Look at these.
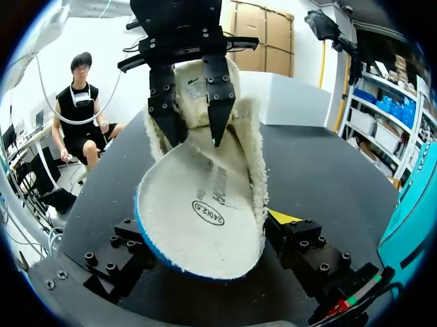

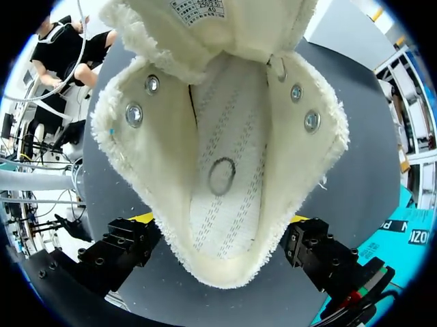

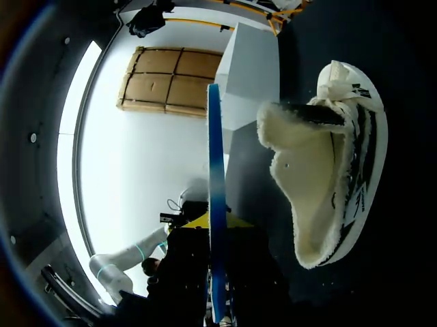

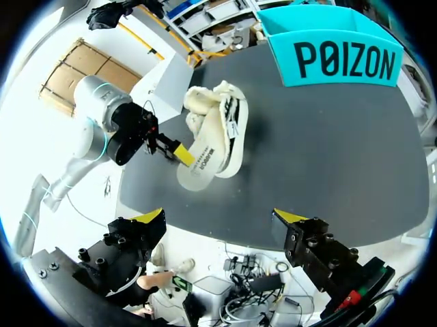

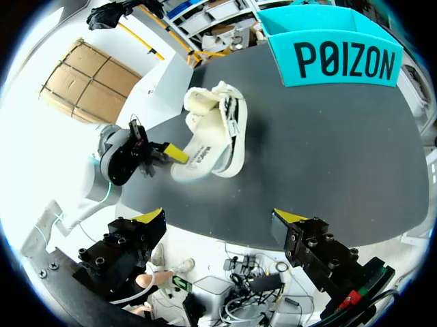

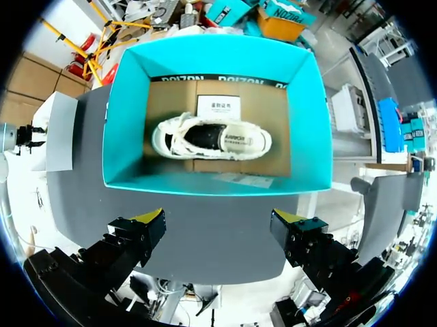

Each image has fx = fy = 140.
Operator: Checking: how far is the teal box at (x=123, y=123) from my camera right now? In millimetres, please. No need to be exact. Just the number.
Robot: 244
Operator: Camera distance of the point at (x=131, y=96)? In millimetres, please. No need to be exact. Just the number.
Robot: 256
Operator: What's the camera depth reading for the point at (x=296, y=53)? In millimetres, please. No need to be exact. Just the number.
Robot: 204
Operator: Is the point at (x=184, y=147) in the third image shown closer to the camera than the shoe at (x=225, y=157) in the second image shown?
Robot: nope
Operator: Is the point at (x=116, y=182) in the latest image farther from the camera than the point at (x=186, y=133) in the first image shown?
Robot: yep
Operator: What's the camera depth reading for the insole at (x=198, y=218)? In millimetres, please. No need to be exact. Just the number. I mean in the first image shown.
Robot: 69
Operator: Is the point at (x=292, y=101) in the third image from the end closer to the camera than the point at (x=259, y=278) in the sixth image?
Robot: yep
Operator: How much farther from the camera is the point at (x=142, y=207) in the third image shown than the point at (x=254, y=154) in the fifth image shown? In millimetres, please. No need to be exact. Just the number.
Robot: 1080
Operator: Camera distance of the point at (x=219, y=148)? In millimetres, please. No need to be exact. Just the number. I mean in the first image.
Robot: 120
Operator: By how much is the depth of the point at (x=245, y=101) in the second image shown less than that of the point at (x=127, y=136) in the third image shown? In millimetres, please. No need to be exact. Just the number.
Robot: 1173
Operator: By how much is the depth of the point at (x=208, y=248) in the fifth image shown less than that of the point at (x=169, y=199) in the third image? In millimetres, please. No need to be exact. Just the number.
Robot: 430
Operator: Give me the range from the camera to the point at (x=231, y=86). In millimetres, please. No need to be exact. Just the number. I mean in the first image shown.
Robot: 105
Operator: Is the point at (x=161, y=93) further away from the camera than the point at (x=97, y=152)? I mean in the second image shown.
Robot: nope
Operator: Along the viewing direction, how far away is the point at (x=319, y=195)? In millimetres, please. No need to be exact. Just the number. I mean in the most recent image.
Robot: 486
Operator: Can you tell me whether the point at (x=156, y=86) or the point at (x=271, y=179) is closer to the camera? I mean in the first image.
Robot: point at (x=156, y=86)
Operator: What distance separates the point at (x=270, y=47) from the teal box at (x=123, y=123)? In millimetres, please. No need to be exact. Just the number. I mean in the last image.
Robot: 337
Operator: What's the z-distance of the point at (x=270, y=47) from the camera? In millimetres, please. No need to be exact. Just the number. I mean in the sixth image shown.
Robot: 207
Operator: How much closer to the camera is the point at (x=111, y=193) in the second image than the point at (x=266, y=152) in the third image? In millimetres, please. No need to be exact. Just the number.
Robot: 232
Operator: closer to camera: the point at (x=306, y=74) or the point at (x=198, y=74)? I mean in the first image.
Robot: point at (x=198, y=74)
